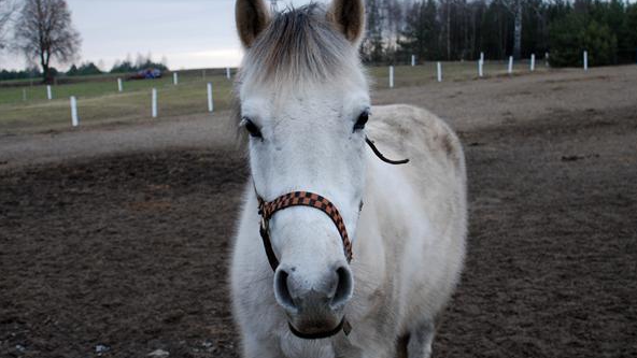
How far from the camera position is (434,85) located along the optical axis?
25555mm

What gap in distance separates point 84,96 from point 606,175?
96.8ft

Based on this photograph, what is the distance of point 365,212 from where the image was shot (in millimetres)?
2401

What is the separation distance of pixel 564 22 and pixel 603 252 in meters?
33.5

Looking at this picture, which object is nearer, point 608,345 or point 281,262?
point 281,262

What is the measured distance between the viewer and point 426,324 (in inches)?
137

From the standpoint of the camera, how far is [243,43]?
2.24 meters

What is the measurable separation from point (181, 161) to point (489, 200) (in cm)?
611

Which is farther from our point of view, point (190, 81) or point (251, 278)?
point (190, 81)

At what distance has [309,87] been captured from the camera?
1892mm

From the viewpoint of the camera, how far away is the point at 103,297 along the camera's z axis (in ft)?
16.6

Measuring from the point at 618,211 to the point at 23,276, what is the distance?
22.6ft

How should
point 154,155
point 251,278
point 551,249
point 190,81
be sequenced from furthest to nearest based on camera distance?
1. point 190,81
2. point 154,155
3. point 551,249
4. point 251,278

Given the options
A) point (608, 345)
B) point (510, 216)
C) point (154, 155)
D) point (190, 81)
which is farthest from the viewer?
point (190, 81)

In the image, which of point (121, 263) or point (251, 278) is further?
point (121, 263)

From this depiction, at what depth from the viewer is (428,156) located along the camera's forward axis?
3686 millimetres

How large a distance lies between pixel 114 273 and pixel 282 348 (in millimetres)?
3830

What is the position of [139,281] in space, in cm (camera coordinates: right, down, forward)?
(-176, 100, 541)

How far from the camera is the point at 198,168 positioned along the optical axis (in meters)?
10.4

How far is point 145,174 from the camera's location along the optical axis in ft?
33.2

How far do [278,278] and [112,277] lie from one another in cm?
436

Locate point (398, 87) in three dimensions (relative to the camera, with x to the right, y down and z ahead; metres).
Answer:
(3.75, -4.28, 25.77)

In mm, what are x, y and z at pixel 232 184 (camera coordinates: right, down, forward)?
(-1440, 90, 9258)
